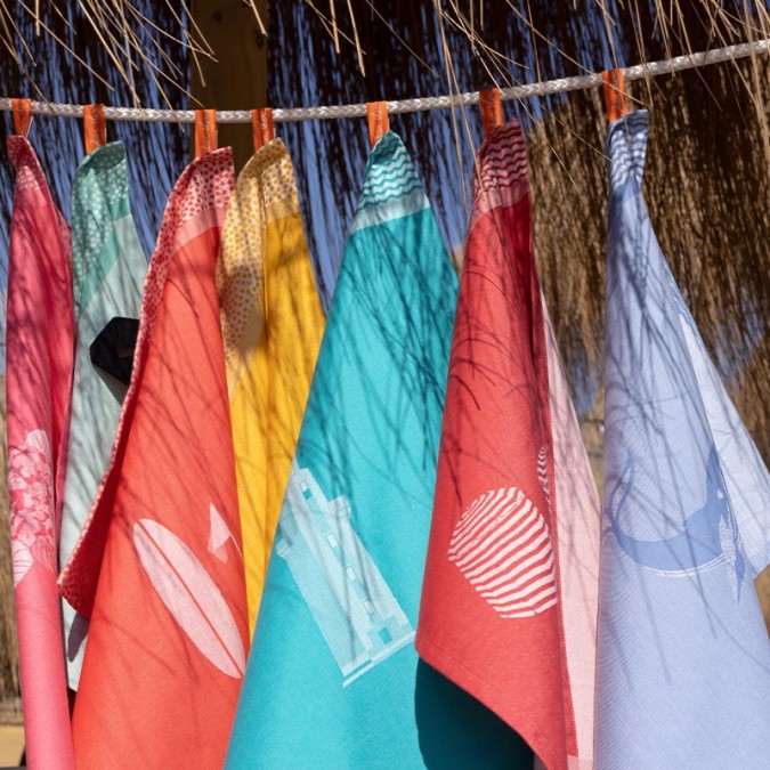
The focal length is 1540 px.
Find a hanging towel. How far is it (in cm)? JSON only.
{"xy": [96, 319], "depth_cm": 167.9}
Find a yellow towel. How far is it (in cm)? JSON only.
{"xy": [266, 345], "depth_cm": 167.4}
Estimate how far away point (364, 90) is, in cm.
204.0
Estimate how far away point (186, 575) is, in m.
1.555
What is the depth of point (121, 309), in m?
1.693
